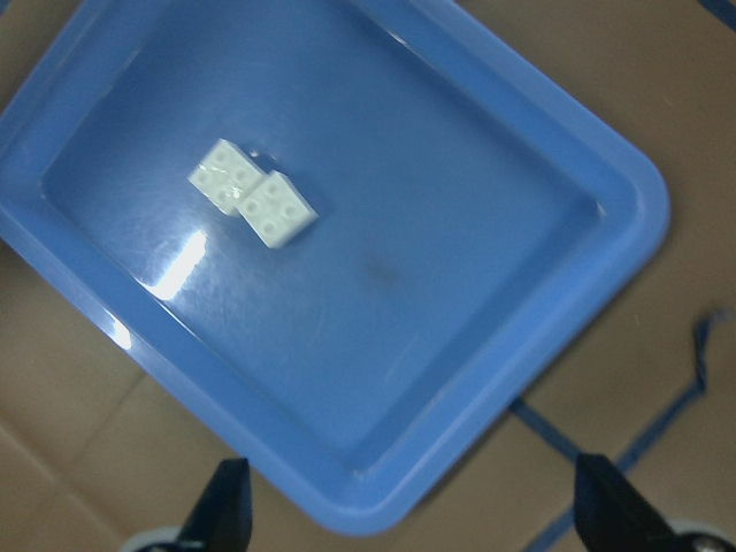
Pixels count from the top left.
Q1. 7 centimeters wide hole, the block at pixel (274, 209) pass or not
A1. Yep

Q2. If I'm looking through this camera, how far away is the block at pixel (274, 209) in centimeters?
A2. 31 centimeters

